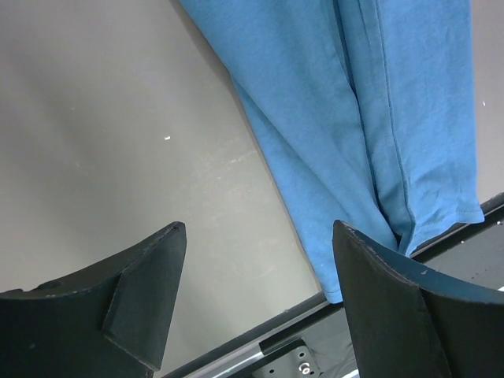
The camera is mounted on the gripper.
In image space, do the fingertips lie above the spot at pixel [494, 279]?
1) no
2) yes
2) yes
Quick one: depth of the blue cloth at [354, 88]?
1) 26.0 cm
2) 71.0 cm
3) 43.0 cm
1) 26.0 cm
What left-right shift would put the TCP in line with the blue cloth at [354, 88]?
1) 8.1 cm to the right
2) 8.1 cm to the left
1) 8.1 cm to the right
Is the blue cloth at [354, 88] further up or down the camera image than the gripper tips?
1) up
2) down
1) up
